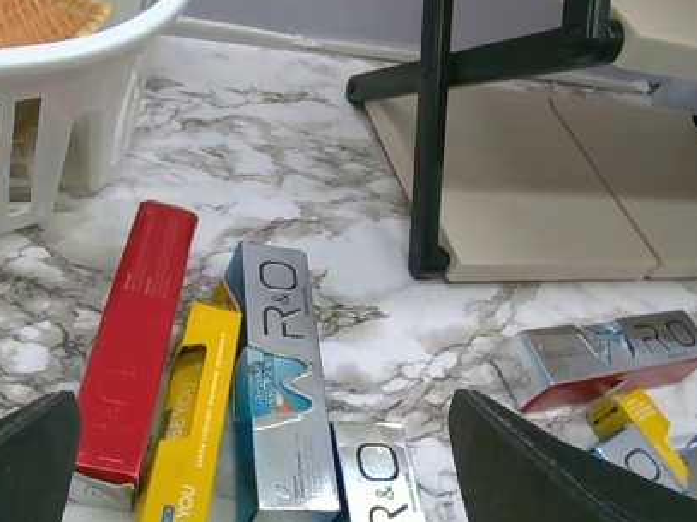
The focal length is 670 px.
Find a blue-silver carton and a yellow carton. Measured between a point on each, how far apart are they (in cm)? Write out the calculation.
Blue-silver carton: pixel (286, 481), depth ≈ 36.6 cm
Yellow carton: pixel (172, 507), depth ≈ 34.0 cm
Difference across the image ≈ 5.9 cm
Depth difference = 36.6 - 34.0 = 2.6 cm
Straight-line distance = √(difference across the image² + depth difference²) = √(5.9² + 2.6²) = 6.4 cm
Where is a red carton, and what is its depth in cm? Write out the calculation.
Location: (119, 396)
Edge pixels: (94, 347), (164, 361)
Apparent span = √((164 - 94)² + (361 - 347)²) = 71 px
Actual span ≈ 3.9 cm
Depth = focal length × actual span / apparent span = 670 × 3.9 / 71 = 36.8 cm
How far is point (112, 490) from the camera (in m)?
0.342
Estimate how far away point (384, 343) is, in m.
0.497
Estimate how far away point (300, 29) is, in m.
0.712
